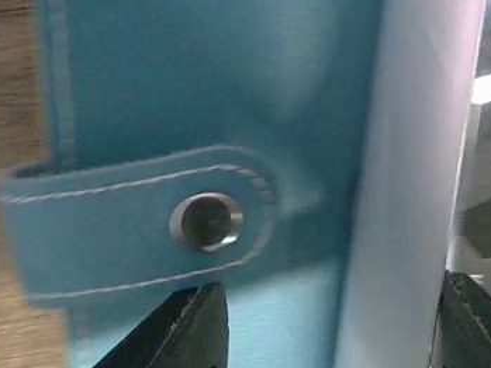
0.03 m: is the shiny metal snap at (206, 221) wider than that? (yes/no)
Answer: No.
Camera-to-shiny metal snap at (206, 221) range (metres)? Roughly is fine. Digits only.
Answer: 0.10
